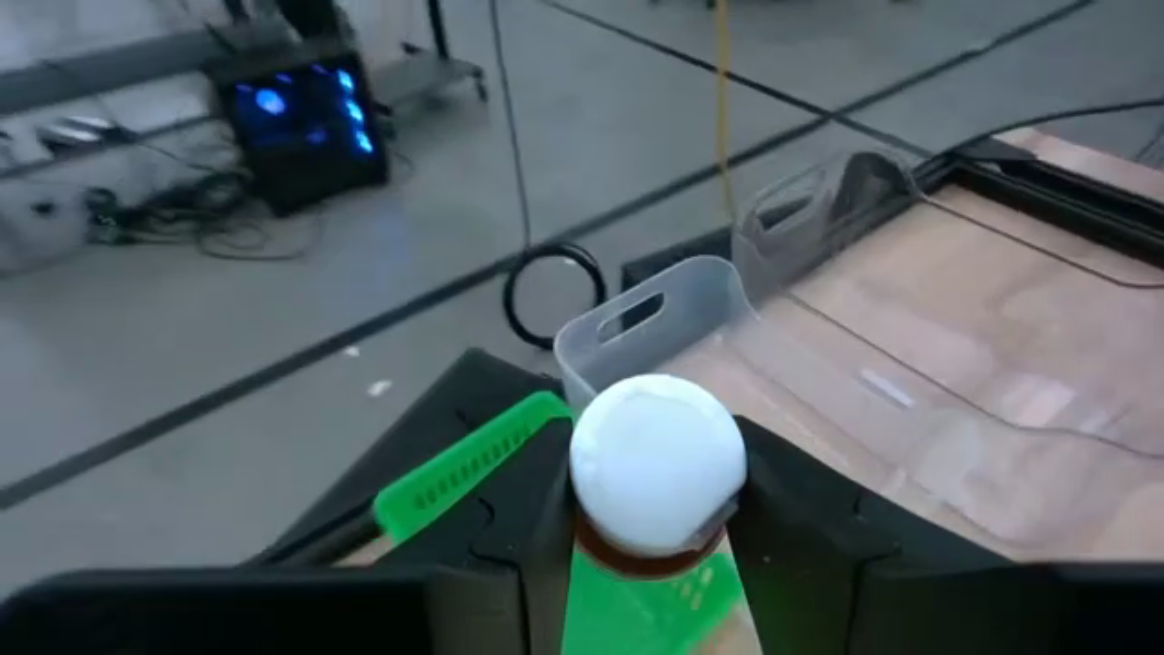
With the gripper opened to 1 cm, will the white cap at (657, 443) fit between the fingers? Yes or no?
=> no
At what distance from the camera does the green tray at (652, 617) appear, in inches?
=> 12 in
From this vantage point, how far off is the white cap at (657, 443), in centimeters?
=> 9 cm
